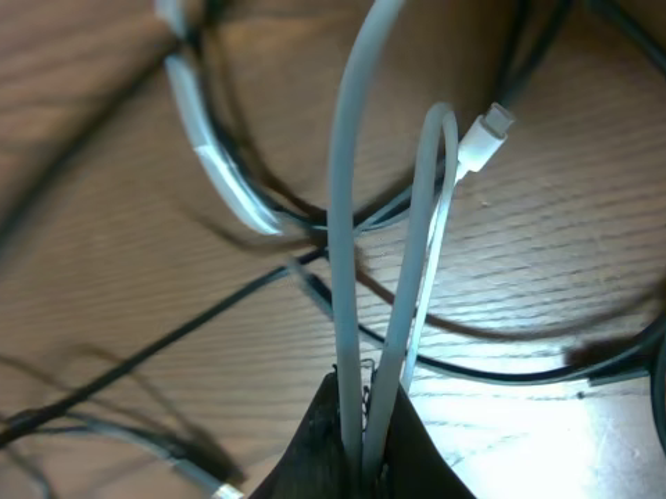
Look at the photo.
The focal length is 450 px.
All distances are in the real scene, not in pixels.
How distant is the spot at 9,345 from the spot at 321,58? Round it. Say it as you would aloud.
Answer:
Twenty-seven centimetres
Check which of the spot at 321,58 and the spot at 247,405 is farther from the camera.
Answer:
The spot at 247,405
How far is the spot at 423,69 from where the picture was taken? Round it. Say it as you would aloud.
Answer:
Sixteen centimetres
What distance separates the spot at 480,453 from the camera? Round it. Say it as you would aloud.
Answer:
Twenty centimetres
Given 10 centimetres, is the spot at 243,289 nearer the camera than that?
Answer:
No
Checking: how far is the spot at 423,69 from the spot at 480,453? Round it. Say it as you would aloud.
Answer:
Sixteen centimetres
What is the true 3D distance from the spot at 231,222 to the spot at 243,289? Round it. Say it as you would aloud.
Answer:
Three centimetres
